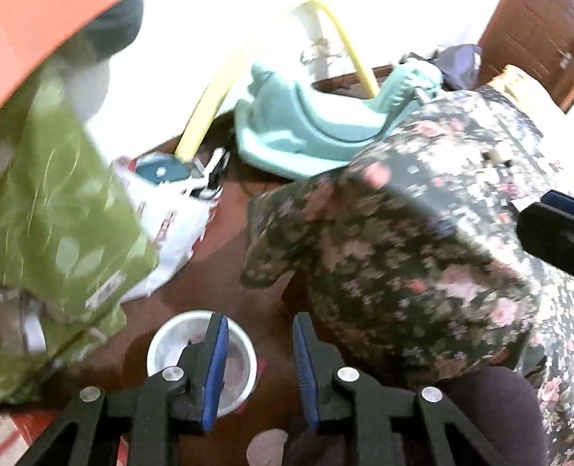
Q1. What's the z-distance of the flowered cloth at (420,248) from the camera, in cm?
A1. About 26.7 cm

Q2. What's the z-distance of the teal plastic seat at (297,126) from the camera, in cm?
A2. About 70.9 cm

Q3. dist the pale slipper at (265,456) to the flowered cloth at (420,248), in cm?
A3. About 49.1 cm

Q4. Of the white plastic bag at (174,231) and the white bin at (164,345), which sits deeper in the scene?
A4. The white plastic bag

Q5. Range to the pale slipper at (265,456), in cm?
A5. About 42.7 cm

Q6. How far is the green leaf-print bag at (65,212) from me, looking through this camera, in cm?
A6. About 16.7 cm

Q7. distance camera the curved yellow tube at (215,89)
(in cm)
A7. About 69.6 cm

